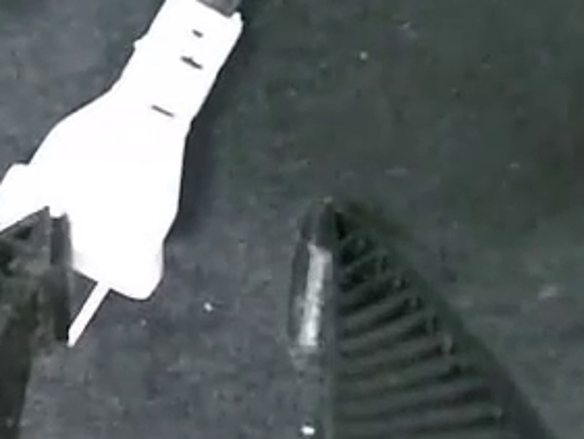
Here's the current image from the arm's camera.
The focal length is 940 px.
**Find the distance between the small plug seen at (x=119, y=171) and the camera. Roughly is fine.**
12 cm.

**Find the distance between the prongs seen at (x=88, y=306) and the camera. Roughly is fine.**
14 cm.

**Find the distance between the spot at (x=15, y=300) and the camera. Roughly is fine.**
11 cm.

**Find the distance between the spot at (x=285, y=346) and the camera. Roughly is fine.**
15 cm.

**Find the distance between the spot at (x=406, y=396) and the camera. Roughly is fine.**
10 cm.

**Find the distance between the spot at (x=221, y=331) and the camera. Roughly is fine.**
14 cm.

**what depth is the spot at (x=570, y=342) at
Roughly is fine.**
15 cm.

